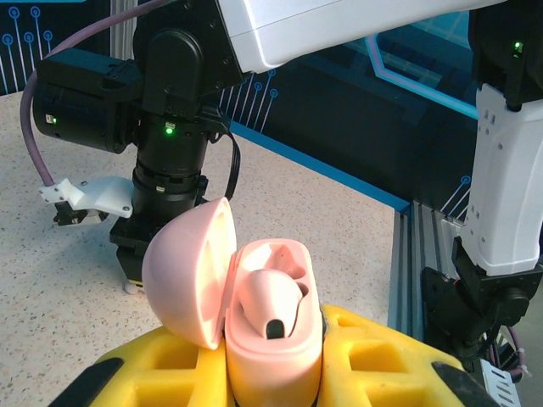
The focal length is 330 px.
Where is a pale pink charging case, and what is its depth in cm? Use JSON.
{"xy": [195, 271], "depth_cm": 6.1}
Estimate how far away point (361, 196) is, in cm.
65.6
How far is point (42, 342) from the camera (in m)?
0.290
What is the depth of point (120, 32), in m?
0.713
